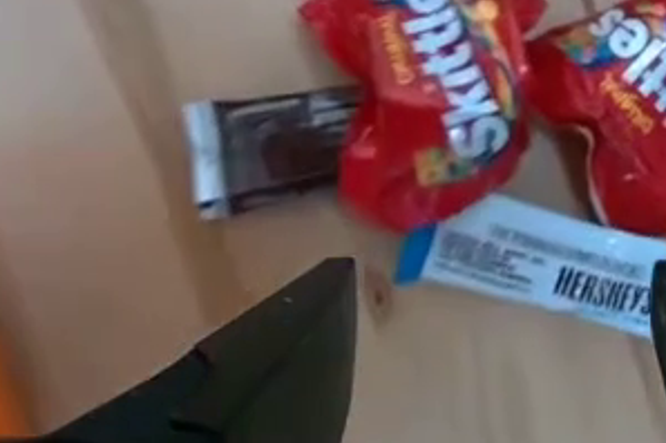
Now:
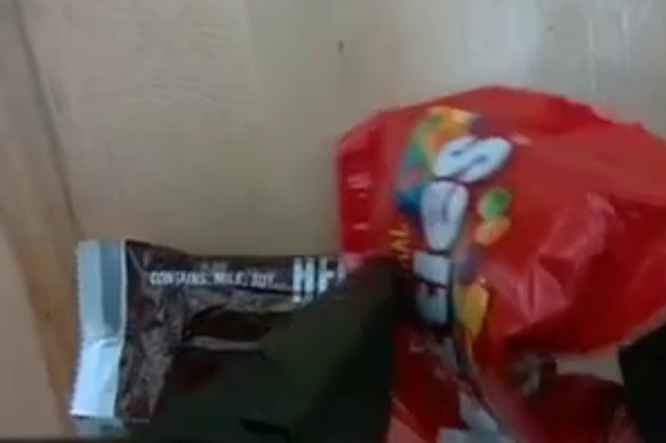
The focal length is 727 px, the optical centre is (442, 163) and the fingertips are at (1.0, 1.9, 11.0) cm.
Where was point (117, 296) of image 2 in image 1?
[212, 131]
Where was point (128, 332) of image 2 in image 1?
[222, 150]
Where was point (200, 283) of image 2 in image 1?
[259, 111]
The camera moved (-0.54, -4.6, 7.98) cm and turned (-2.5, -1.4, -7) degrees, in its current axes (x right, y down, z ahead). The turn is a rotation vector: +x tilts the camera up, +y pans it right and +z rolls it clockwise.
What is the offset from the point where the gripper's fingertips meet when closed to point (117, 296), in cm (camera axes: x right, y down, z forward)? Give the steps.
Match in image 1: (212, 131)
Lens distortion: small
Corrected for the turn = (212, 131) rotated by (2.5, 1.4, 7) degrees = (238, 73)
Parallax in y = 73 - 296 = -223 px
Pixels from centre = 73 - 163 = -90 px
Depth = (focal length × move down - pixels from centre × move ahead) / parallax = (727 × (-4.6) - (-90) × 7.98) / (-223) = (-3344.2 - (-718.2)) / (-223) = -2626 / (-223) = 11.8 cm
Right of the camera = (x - centre x) × depth / focal length = (117 - 442) × 11.8 / 727 = -5.3 cm
Down from the camera = (y - centre y) × depth / focal length = (296 - 163) × 11.8 / 727 = 2.2 cm
Offset = (right, down, depth) - fingertips = (-5.3, 2.2, 11.8) - (1.0, 1.9, 11.0) = (-6.3, 0.3, 0.8) cm
Between the fingers? no
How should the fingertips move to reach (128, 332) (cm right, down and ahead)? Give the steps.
Match in image 1: (222, 150)
Lens distortion: small
Corrected for the turn = (222, 150) rotated by (2.5, 1.4, 7) degrees = (246, 93)
Parallax in y = 93 - 332 = -239 px
Pixels from centre = 93 - 163 = -70 px
Depth = (focal length × move down - pixels from centre × move ahead) / parallax = (727 × (-4.6) - (-70) × 7.98) / (-239) = (-3344.2 - (-558.6)) / (-239) = -2785.6 / (-239) = 11.7 cm
Right of the camera = (x - centre x) × depth / focal length = (128 - 442) × 11.7 / 727 = -5.1 cm
Down from the camera = (y - centre y) × depth / focal length = (332 - 163) × 11.7 / 727 = 2.7 cm
Offset = (right, down, depth) - fingertips = (-5.1, 2.7, 11.7) - (1.0, 1.9, 11.0) = (-6.1, 0.8, 0.7) cm
Between the fingers? no
